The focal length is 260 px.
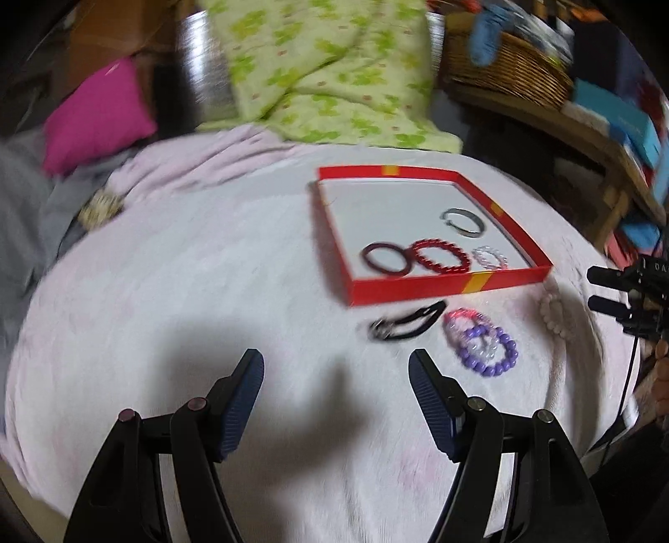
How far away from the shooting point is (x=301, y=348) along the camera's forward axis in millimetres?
196

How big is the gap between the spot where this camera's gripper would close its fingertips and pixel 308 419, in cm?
6.4

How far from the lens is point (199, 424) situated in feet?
0.21

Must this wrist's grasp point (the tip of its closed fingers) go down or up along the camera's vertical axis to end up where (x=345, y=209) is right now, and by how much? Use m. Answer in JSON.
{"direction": "up", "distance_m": 0.136}

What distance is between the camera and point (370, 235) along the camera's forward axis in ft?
0.94

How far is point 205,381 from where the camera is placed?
0.557ft

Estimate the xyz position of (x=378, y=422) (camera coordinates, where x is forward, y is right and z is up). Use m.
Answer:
(0.157, 0.030, -0.093)

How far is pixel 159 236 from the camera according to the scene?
30.6cm

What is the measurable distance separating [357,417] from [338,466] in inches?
1.46

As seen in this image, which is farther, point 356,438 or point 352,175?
point 352,175

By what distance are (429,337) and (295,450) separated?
137 mm

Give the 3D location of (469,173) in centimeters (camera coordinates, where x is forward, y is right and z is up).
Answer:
(51.6, 32.8, 27.6)

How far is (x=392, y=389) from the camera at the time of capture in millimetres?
173

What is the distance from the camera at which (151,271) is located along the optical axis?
253 millimetres

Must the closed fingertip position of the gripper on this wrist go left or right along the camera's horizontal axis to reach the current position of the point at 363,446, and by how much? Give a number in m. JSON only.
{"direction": "right", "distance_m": 0.020}

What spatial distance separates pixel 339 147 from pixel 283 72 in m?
0.39

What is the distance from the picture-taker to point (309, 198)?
360 mm

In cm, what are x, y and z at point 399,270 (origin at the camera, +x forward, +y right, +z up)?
(24.3, 6.3, 1.5)

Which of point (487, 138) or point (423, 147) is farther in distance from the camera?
point (487, 138)

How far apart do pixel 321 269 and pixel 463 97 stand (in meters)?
0.96

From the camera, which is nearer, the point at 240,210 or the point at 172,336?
the point at 172,336

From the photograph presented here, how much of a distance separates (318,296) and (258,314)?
57 millimetres

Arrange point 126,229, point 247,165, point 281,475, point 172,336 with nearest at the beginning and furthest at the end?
point 281,475 → point 172,336 → point 126,229 → point 247,165

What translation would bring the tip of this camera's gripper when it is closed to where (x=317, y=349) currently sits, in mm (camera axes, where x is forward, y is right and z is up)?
(65, -13, -14)

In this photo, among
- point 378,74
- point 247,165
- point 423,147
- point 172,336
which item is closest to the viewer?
point 172,336

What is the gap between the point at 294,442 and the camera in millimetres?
146

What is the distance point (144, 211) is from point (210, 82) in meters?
0.71
